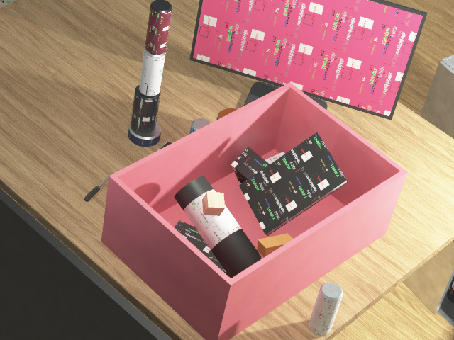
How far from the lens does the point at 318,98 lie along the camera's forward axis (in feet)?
10.387

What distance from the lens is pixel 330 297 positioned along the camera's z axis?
2.579m

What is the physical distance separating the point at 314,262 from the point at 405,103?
2.082m

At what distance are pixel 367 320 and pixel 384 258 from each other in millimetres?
970

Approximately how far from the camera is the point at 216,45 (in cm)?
314.4

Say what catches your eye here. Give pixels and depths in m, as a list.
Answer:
- screwdriver (95, 190): 2.874 m
- cube (213, 203): 2.658 m

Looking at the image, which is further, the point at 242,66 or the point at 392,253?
the point at 242,66

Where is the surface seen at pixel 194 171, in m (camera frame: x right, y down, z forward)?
(-0.081, 0.003, 2.862)

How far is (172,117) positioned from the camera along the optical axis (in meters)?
3.138

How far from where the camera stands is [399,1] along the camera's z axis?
204.47 inches

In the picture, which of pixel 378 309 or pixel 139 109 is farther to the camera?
pixel 378 309

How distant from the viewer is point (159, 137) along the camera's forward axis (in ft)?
9.995

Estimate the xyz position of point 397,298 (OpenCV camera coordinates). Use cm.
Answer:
(57.2, 43.2, 389.7)

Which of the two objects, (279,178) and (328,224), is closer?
(328,224)

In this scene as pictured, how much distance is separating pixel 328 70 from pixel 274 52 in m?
0.152

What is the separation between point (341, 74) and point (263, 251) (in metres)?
0.643

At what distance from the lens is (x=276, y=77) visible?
10.363 feet

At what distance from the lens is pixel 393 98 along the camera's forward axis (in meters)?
3.099
